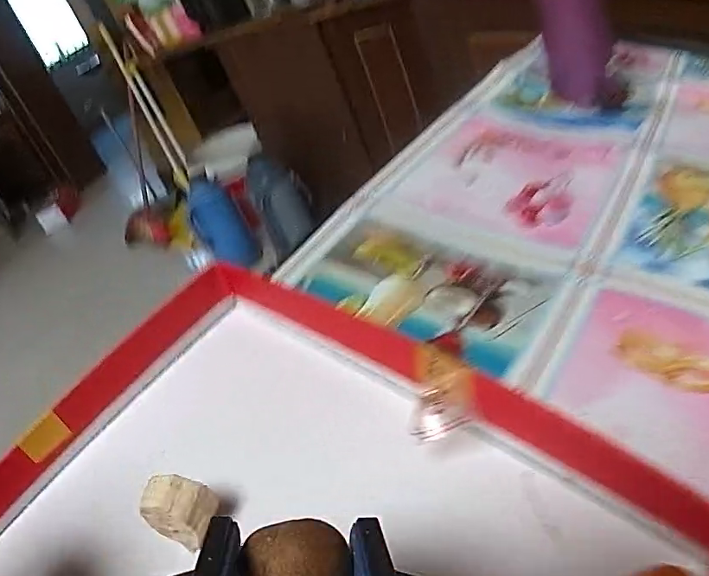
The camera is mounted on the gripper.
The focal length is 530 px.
### From where this photo was taken, how far away is the surface at (x=252, y=349)?
24.5 cm

### From where this photo was taken, how far away is the surface at (x=351, y=100)?
138.3 cm

### From where this photo was taken, how far away is the surface at (x=428, y=299)?
25.6 cm

